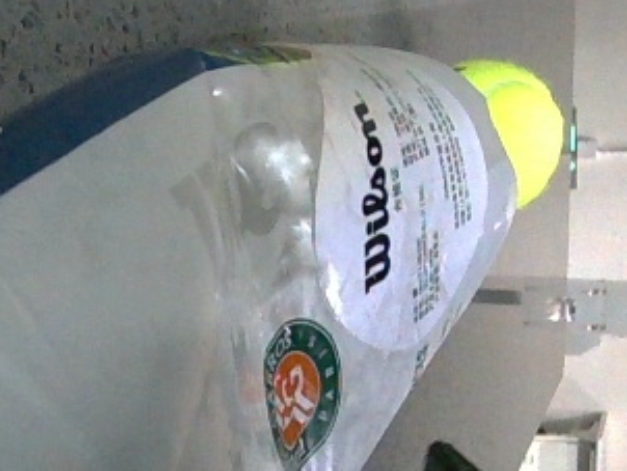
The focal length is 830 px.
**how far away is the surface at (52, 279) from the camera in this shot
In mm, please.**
80mm.

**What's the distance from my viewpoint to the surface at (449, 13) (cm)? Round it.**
48cm from the camera.

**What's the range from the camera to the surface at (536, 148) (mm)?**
Roughly 341mm from the viewpoint.

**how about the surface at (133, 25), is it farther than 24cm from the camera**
No

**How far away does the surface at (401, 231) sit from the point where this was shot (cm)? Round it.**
Close to 16cm.

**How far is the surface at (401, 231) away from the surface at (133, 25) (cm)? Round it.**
Somewhere around 8cm.

